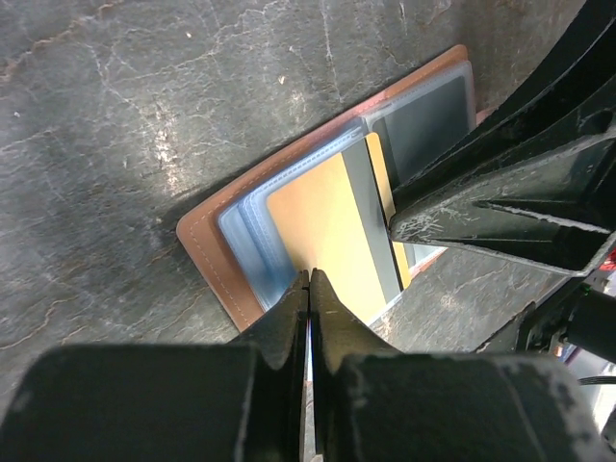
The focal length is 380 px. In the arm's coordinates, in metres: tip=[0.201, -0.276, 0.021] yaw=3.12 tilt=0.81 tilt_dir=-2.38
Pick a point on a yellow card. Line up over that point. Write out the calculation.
Yellow card: pixel (326, 216)
Where the gripper would land: (289, 270)
Error right in the picture ≈ 0.010 m
Error up in the picture ≈ 0.024 m
Picture right, in the arm's axes = (cos(yaw), sin(yaw)) = (cos(3.12), sin(3.12)) = (-1.000, 0.022)
Picture up, in the arm's axes = (-sin(yaw), cos(yaw)) = (-0.022, -1.000)
Move = error right · picture right + error up · picture up = 0.010 · (-1.000, 0.022) + 0.024 · (-0.022, -1.000) = (-0.011, -0.024) m
Goal = tip + move = (0.201, -0.276) + (-0.011, -0.024) = (0.190, -0.300) m
Distance to move = √((-0.011)² + (-0.024)²) = 0.026 m
Lined up already (within 0.02 m)? 0.026 ≥ 0.02, so no
